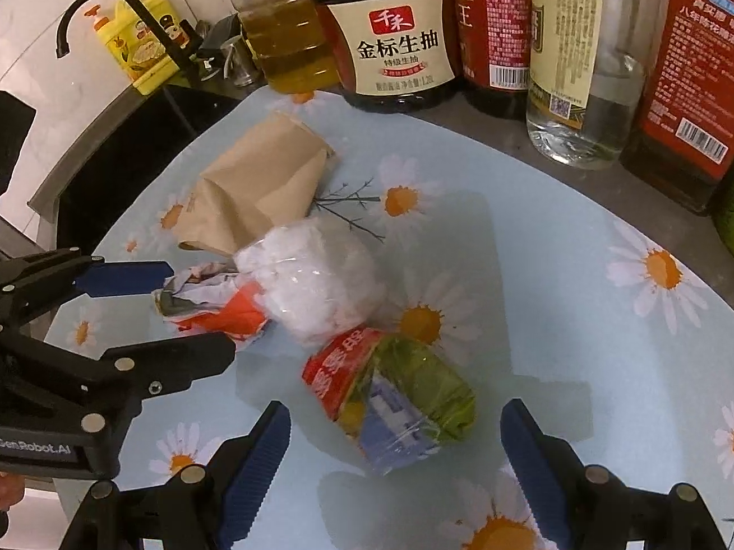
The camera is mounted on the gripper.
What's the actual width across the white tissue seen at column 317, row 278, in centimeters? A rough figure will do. 5 cm.
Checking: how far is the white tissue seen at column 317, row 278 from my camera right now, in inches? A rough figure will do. 5 in.
